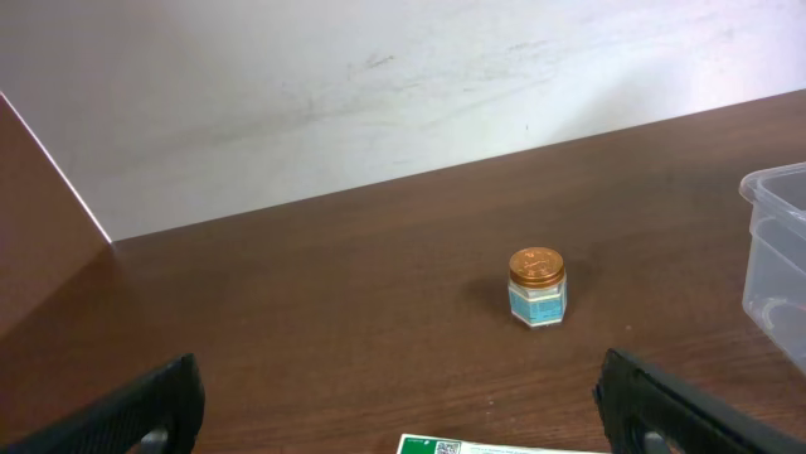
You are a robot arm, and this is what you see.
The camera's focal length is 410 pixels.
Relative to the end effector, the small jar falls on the right.
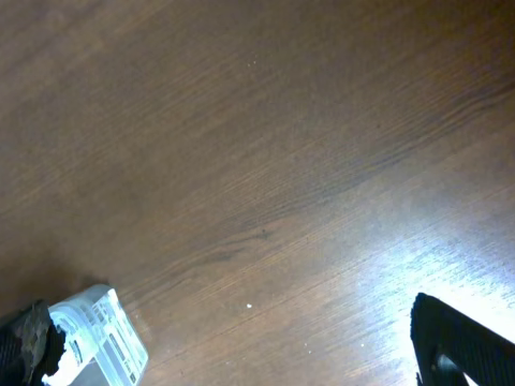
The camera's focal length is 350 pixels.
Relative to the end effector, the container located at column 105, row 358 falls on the left.
